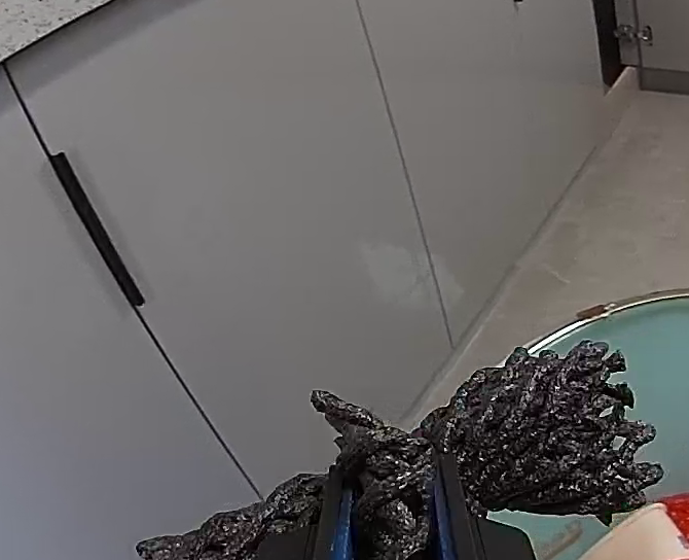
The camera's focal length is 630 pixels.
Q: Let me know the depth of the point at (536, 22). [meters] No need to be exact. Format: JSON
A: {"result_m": 1.01}
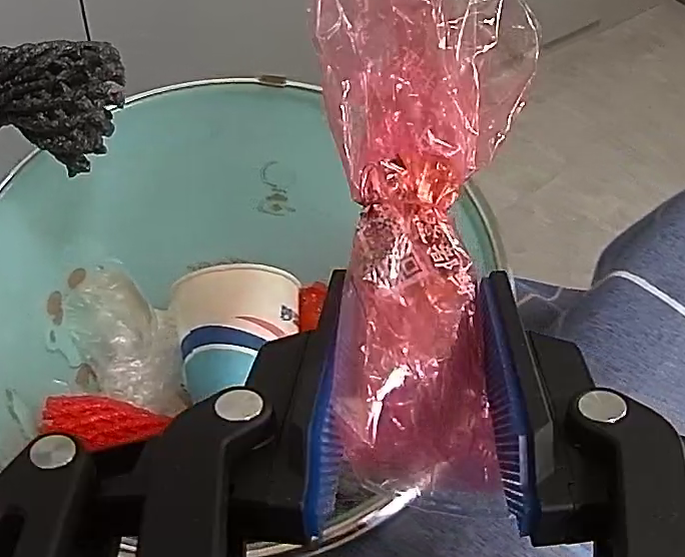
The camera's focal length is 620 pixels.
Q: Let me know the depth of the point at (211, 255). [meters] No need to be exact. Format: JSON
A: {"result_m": 0.36}
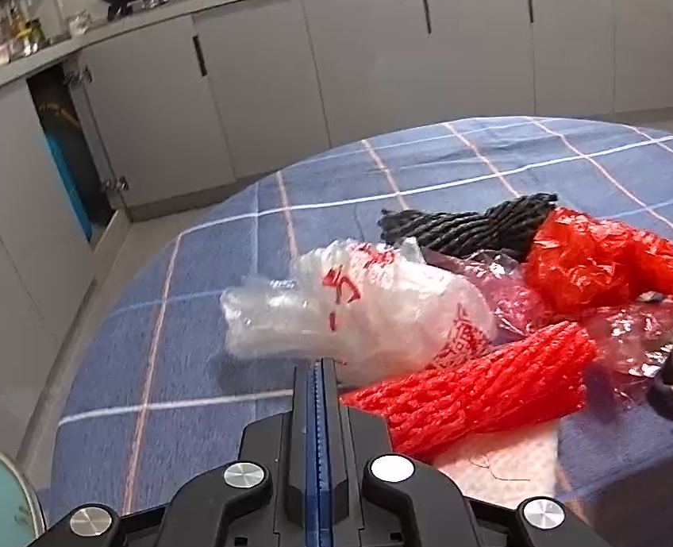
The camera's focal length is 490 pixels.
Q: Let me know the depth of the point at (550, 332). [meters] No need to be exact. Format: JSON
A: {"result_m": 0.17}
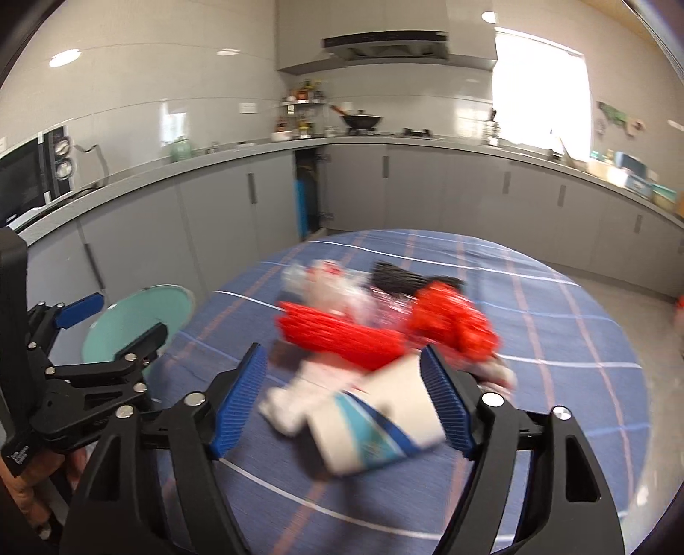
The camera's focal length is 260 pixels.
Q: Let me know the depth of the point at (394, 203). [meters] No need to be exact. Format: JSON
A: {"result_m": 1.73}
